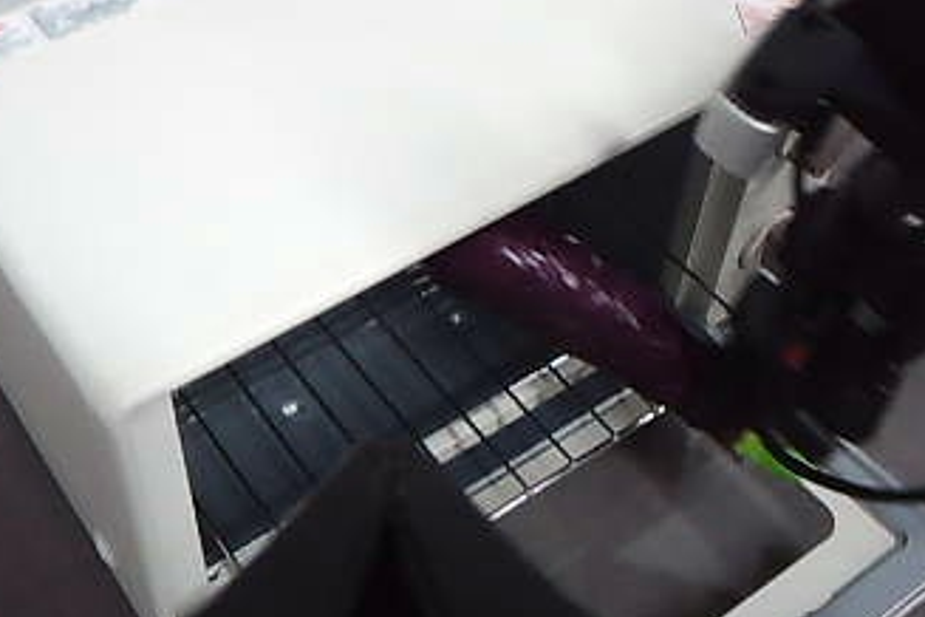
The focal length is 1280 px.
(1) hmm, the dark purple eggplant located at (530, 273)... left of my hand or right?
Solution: right
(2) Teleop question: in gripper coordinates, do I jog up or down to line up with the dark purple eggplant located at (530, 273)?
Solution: It's down in the gripper's frame.
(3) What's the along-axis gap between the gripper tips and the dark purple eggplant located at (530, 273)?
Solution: Looks like 34.3 cm.
